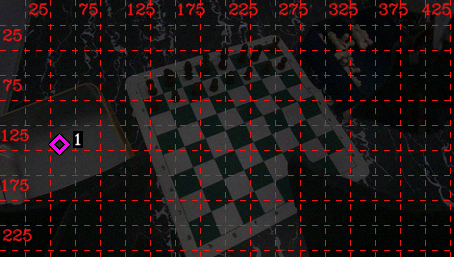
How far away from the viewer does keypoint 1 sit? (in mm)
368
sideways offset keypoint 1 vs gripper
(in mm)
left: 261
